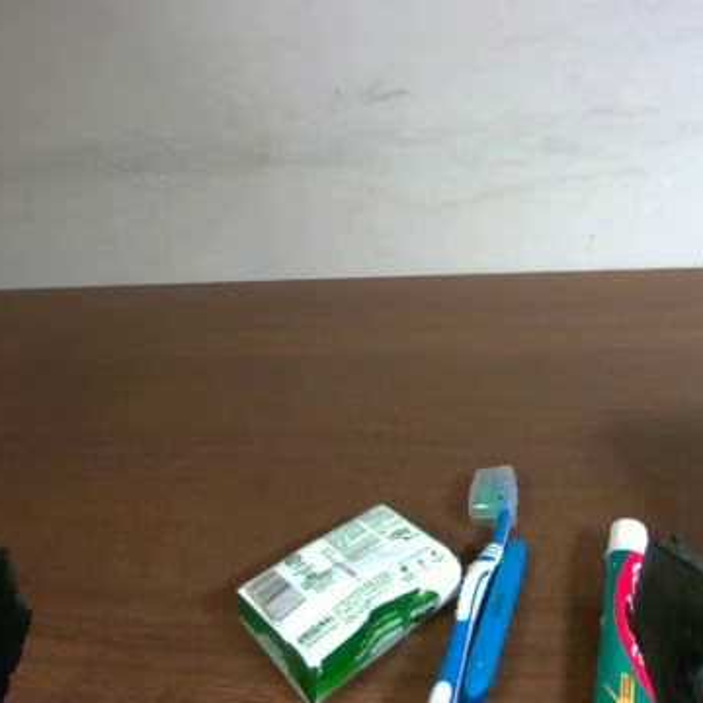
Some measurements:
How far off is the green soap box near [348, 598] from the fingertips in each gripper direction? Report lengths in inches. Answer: 0.2 inches right, 5.2 inches down, 4.6 inches forward.
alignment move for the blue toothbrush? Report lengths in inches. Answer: 2.1 inches right, 5.6 inches down.
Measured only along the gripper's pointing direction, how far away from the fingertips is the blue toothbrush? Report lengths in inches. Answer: ~4.4 inches.
